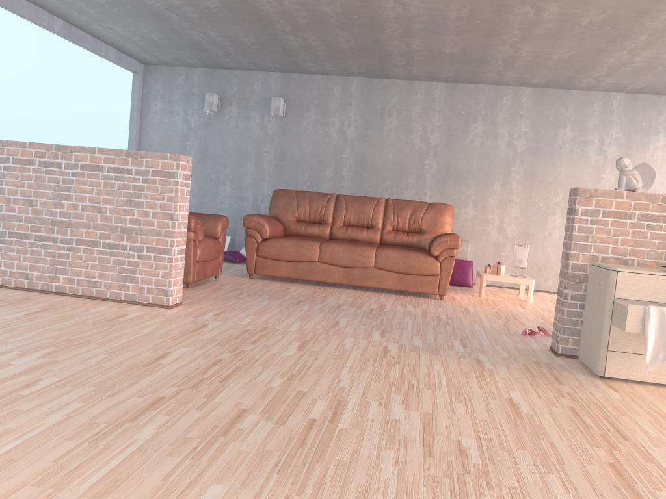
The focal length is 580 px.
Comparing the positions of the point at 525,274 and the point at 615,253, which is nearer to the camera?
the point at 615,253

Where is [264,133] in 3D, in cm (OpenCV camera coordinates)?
(-90, -151, 752)

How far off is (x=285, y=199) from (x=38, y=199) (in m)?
2.90

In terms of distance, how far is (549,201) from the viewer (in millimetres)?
7035

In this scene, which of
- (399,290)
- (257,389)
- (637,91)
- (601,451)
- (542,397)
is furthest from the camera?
(637,91)

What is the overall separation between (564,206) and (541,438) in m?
5.40

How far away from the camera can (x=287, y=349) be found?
314 centimetres

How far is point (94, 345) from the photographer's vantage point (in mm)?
2869

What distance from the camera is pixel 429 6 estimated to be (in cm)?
462

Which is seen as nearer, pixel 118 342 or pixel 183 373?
pixel 183 373

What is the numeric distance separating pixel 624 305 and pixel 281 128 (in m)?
5.36

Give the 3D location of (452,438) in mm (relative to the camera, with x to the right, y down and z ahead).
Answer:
(436, 686, 2094)

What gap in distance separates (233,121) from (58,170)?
377 centimetres

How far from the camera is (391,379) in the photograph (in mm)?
2771

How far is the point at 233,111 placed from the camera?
7569 mm

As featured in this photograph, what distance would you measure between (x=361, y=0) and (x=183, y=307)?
2.79m

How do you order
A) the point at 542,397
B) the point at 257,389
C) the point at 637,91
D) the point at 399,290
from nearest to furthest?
1. the point at 257,389
2. the point at 542,397
3. the point at 399,290
4. the point at 637,91

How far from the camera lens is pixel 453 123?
7156 millimetres

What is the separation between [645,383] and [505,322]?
157 cm

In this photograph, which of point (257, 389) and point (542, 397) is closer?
point (257, 389)

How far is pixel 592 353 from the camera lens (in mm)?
3254

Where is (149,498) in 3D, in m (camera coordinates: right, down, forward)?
(-0.47, 0.64, 1.49)

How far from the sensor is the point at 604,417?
8.17 ft
